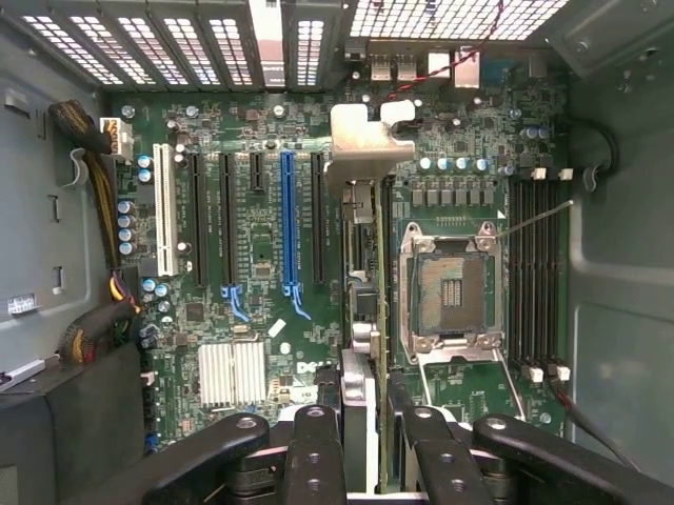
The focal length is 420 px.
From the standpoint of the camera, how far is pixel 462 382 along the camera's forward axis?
0.305m

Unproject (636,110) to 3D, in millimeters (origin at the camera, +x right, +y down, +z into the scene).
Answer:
(179, -87, 244)

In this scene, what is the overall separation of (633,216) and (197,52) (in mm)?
272

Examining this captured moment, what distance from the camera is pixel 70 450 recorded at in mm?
183

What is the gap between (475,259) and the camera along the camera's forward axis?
300 millimetres

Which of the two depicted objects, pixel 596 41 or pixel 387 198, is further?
pixel 387 198

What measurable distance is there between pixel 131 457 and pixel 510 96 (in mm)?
347

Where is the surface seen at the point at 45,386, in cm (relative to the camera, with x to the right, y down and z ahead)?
(-12.6, 5.6, 17.7)

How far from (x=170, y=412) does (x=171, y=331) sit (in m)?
0.057

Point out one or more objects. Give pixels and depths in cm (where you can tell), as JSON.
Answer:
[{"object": "gpu", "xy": [359, 142]}, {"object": "green board", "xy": [254, 316], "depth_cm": 28.9}]

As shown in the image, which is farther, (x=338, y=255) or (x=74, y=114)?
(x=338, y=255)

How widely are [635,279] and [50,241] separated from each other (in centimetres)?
33.5

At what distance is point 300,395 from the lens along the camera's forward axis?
0.294 meters

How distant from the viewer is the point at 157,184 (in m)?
0.266

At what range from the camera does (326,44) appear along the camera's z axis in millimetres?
217

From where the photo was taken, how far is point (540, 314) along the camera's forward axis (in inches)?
12.07

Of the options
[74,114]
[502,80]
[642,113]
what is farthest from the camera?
[502,80]

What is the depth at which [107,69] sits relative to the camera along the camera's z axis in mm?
239
